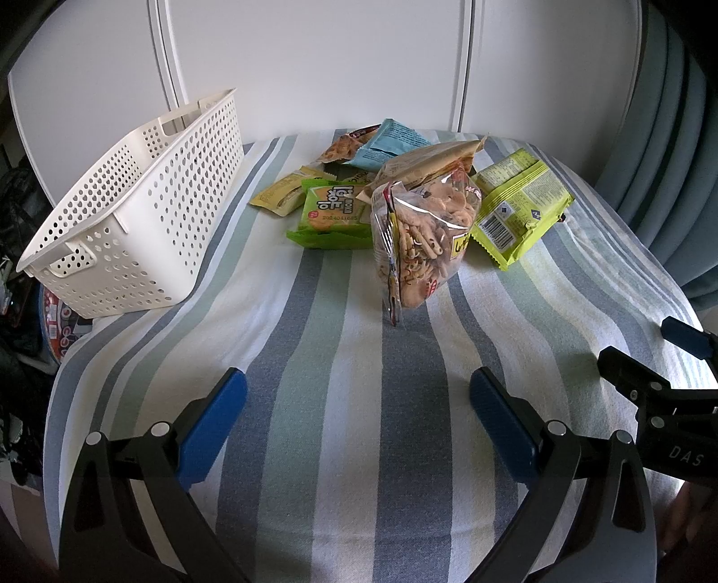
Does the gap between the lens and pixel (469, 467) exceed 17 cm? nope
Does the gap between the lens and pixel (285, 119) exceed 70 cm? nope
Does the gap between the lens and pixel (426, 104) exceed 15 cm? yep
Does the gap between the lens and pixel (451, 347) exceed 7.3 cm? yep
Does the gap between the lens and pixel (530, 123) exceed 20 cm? yep
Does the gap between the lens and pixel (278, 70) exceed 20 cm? yep
